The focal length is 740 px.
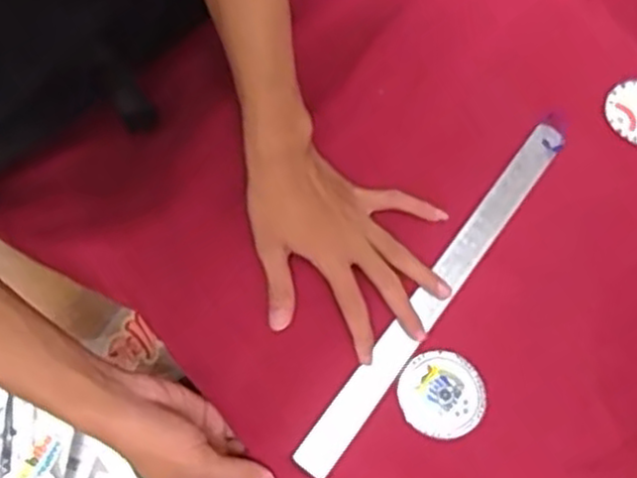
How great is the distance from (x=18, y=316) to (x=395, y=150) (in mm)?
329

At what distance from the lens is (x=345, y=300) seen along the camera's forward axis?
1.787 feet

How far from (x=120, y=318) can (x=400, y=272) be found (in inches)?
10.40

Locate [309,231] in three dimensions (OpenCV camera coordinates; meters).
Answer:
(-0.007, -0.005, 0.536)

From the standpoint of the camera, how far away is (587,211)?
59.2cm

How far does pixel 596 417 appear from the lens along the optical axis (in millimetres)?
549

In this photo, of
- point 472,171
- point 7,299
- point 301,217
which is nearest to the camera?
point 7,299

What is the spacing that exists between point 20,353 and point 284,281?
0.189 meters

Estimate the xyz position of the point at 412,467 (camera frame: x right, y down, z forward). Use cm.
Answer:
(6.9, 16.7, 54.1)

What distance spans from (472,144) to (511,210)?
6.5cm

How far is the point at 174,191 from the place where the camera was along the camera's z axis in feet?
1.942

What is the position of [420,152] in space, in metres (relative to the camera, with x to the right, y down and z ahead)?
(0.086, -0.073, 0.622)

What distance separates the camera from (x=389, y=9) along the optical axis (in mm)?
710

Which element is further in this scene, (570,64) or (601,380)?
(570,64)

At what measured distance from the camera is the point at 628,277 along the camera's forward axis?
58.0 centimetres

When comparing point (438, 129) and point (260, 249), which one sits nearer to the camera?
point (260, 249)

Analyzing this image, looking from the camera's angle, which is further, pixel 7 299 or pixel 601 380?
pixel 601 380

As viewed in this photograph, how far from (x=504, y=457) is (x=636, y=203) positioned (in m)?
0.229

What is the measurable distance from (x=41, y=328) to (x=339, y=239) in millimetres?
215

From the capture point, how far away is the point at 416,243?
0.571 metres

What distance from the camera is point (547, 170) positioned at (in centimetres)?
60.2

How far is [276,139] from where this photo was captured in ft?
1.692

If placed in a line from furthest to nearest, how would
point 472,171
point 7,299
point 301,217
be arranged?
point 472,171 → point 301,217 → point 7,299
